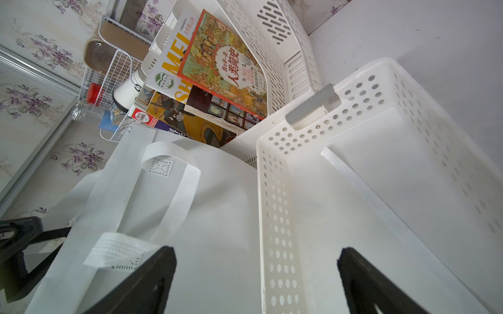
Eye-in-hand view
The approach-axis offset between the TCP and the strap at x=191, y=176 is 6.2 in.
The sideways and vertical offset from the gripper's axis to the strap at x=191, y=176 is 3.7 in left and 2.1 in down.
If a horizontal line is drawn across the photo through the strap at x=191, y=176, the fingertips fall below it.
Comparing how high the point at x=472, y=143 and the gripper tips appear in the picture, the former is higher.
